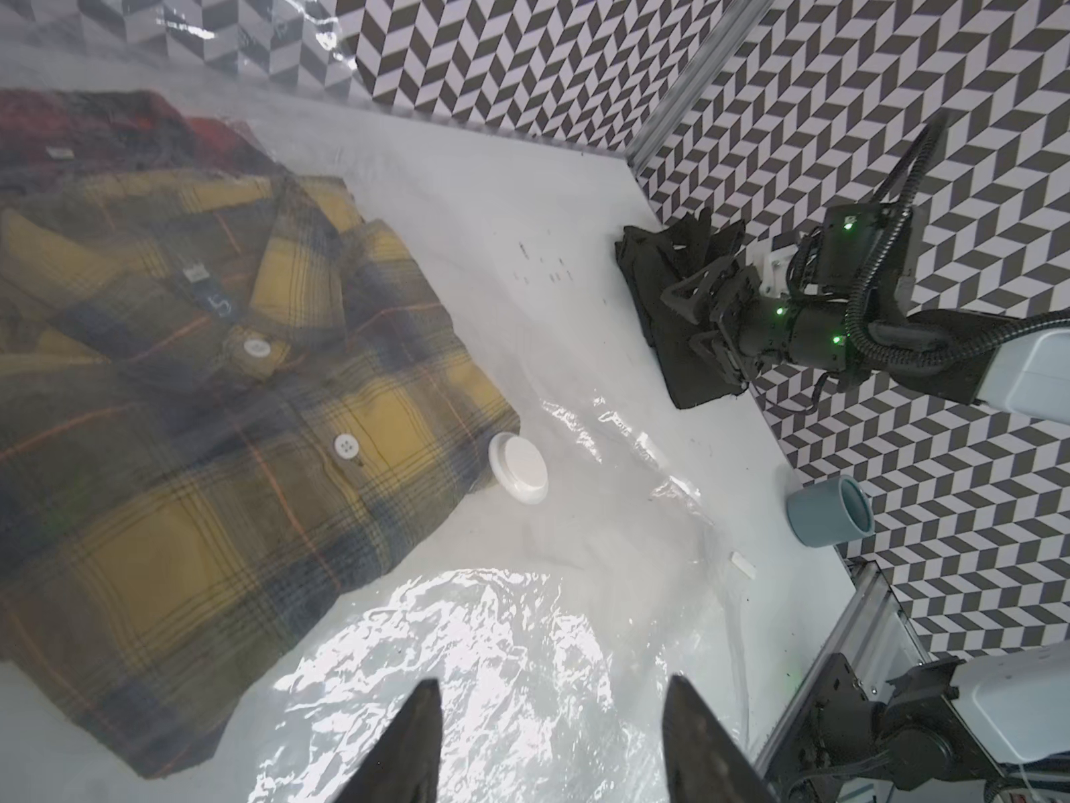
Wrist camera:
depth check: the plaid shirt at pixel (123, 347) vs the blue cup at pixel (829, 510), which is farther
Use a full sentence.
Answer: Seen from the camera, of the plaid shirt at pixel (123, 347) and the blue cup at pixel (829, 510) the further one is the blue cup.
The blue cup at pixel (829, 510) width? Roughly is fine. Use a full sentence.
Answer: Side to side, the width of the blue cup at pixel (829, 510) is about 4 inches.
